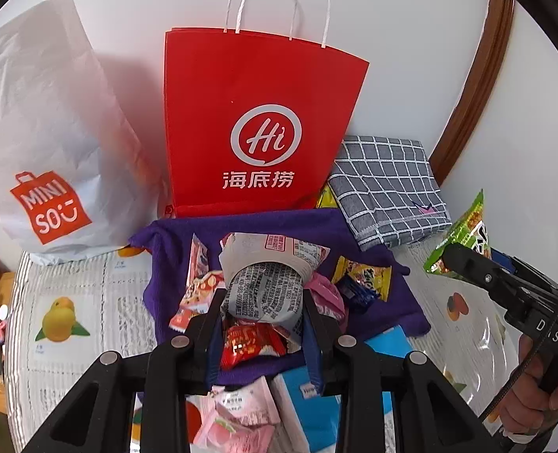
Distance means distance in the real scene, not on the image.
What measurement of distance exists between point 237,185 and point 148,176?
0.121 metres

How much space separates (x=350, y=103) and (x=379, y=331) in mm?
287

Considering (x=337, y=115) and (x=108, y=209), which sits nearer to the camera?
(x=108, y=209)

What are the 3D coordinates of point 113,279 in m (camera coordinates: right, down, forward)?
(-0.215, 0.068, 0.257)

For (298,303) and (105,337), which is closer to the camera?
(298,303)

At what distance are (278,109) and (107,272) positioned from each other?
0.975ft

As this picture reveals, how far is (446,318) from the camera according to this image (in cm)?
32.5

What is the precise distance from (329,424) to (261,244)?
0.176 metres

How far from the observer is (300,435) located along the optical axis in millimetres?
152

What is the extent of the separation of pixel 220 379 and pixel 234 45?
1.014ft

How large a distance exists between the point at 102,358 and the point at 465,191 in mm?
798

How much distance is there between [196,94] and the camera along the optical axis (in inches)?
7.83

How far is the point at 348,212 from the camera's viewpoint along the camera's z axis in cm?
37.0

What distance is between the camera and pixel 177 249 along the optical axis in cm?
29.6

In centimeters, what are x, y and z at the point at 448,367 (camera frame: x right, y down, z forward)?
(27.1, 21.5, 26.0)

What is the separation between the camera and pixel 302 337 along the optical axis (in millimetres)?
102

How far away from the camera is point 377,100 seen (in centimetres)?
41.0

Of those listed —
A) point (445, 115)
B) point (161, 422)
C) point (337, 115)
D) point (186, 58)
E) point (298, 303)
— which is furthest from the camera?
point (445, 115)

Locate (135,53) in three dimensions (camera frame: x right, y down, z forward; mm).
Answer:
(-181, -231, 213)

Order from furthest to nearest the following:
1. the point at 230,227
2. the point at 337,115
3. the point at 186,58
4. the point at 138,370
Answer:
the point at 230,227, the point at 337,115, the point at 186,58, the point at 138,370

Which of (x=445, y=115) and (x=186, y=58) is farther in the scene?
(x=445, y=115)

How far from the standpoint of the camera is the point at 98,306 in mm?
226

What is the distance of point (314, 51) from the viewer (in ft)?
0.655
